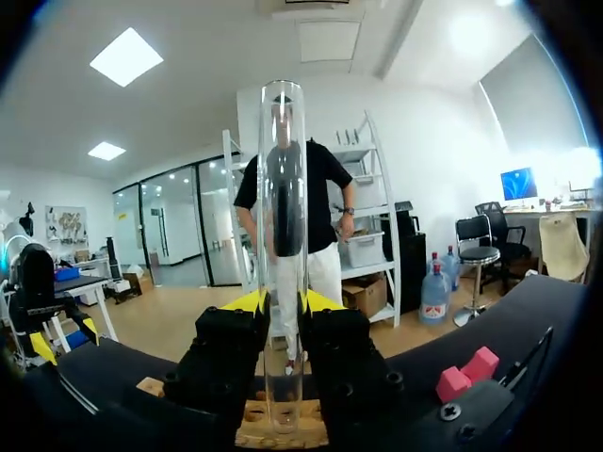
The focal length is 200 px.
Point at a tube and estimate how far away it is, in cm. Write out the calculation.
Location: (281, 155)
Endpoints: (258, 257), (306, 256)
Size in pixels = √((306 - 258)² + (257 - 256)²) = 48 px
True size ≈ 2.4 cm
Distance = focal length × true size / size in pixels = 200 × 2.4 / 48 = 10.0 cm
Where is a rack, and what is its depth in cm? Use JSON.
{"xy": [349, 154], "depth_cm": 148.7}
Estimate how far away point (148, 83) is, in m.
1.355
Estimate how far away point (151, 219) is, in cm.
363.5
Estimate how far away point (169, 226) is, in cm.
366.1
